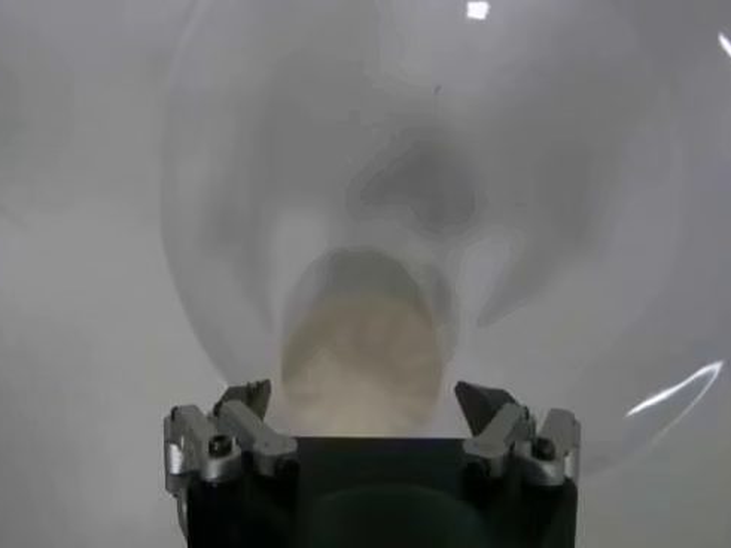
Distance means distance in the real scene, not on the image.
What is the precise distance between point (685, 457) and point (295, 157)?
278 millimetres

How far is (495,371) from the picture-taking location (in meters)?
0.274

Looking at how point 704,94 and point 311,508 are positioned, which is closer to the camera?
point 311,508

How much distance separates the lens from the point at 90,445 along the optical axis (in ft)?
0.892

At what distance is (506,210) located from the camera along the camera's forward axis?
26.3cm

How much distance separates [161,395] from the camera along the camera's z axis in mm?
271

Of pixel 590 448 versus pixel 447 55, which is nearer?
pixel 447 55

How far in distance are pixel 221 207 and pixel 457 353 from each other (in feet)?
0.482

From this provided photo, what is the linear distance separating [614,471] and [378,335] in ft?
0.529

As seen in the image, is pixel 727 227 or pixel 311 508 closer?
pixel 311 508

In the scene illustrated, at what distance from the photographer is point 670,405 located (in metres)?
0.286

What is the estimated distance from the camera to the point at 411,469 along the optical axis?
0.497ft

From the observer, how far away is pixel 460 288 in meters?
0.267

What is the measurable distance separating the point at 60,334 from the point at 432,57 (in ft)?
0.816

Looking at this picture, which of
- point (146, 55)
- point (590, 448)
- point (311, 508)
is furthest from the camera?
point (590, 448)

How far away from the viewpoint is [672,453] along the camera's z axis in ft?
0.951

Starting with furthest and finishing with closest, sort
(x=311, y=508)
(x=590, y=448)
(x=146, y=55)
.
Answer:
(x=590, y=448) > (x=146, y=55) > (x=311, y=508)

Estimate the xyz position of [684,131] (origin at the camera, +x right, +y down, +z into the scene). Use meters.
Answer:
(0.162, -0.073, 0.259)

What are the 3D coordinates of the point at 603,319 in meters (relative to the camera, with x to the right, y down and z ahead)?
(0.129, 0.025, 0.274)

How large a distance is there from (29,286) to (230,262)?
11.5 centimetres

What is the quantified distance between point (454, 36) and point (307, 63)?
2.97 inches

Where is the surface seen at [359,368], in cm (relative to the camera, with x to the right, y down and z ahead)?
(-0.4, 5.0, 26.3)

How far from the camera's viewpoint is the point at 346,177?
0.257m
